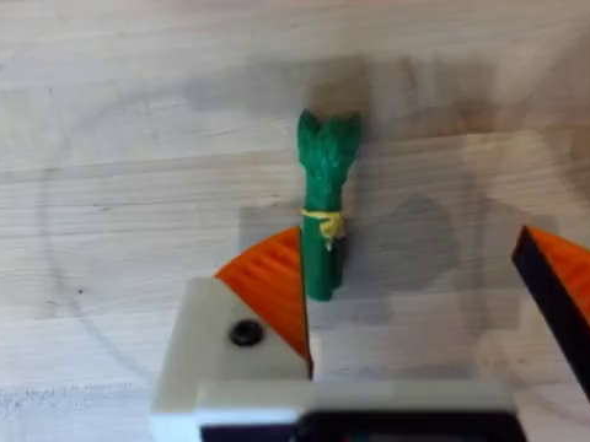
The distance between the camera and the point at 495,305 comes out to 26.2 centimeters.
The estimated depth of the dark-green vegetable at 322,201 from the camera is 23.6 centimeters.
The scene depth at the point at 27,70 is 25.5 centimeters.
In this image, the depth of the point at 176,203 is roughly 26.3 centimeters.
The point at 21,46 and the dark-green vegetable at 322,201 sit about 18.8 centimeters from each other.
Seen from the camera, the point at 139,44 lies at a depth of 24.9 centimeters.
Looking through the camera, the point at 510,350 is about 26.7 centimeters away.
